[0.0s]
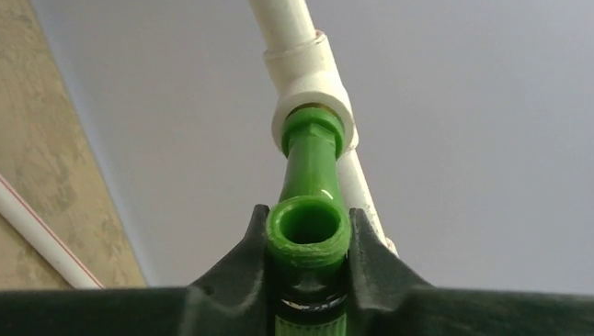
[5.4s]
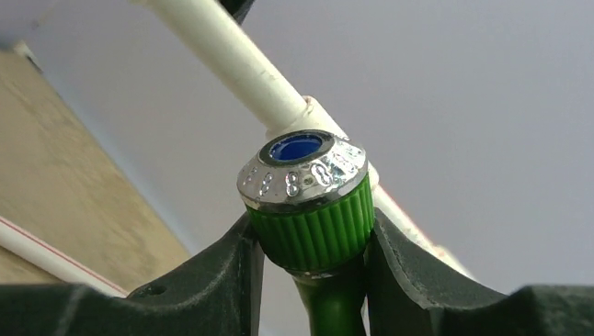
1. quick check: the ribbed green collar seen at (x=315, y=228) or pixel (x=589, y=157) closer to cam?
Measured from the camera, the closer of the ribbed green collar seen at (x=315, y=228) and pixel (x=589, y=157) is the ribbed green collar seen at (x=315, y=228).
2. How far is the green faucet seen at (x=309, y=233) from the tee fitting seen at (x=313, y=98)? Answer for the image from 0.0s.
The real-world distance between the green faucet seen at (x=309, y=233) and the tee fitting seen at (x=313, y=98) is approximately 0.081 meters.
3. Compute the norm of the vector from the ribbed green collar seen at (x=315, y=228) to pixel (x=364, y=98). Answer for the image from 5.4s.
As the crow flies, the ribbed green collar seen at (x=315, y=228) to pixel (x=364, y=98) is 0.556 meters.
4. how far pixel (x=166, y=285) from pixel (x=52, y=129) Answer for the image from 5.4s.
The segment joining pixel (x=166, y=285) and pixel (x=52, y=129) has a length of 0.681 meters.
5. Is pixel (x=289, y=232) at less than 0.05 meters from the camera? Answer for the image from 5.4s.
No
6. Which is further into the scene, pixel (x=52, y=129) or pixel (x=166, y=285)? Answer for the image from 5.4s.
Of the pair pixel (x=52, y=129) and pixel (x=166, y=285), the one farther out is pixel (x=52, y=129).
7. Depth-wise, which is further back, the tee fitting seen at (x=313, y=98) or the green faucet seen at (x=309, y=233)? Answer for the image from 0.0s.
In terms of distance to the camera, between the tee fitting seen at (x=313, y=98) and the green faucet seen at (x=309, y=233) the larger belongs to the tee fitting.
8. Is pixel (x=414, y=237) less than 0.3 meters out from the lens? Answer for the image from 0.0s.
No
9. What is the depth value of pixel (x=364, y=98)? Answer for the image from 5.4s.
The z-distance from the camera to pixel (x=364, y=98) is 0.634 meters.
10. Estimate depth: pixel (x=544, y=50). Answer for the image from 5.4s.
Pixel (x=544, y=50) lies at roughly 0.561 meters from the camera.
